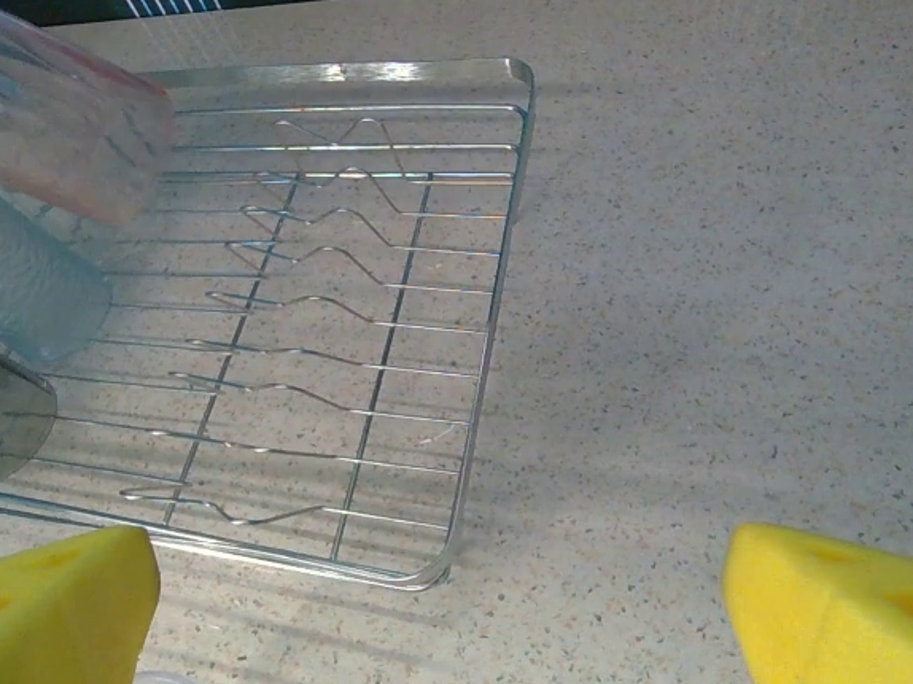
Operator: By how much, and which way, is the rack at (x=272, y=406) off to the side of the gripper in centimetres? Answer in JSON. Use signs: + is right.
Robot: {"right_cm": -10.8}
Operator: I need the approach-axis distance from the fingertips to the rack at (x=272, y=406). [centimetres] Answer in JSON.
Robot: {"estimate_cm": 28.4}
